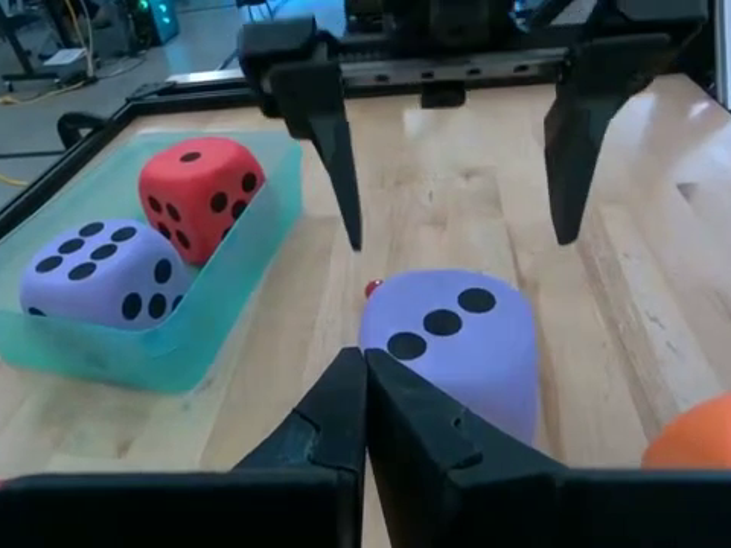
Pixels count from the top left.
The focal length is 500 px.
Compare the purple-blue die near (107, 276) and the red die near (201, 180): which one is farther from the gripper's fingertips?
the red die

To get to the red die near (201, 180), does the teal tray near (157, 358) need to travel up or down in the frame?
up

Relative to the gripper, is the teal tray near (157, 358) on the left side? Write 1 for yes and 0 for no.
1

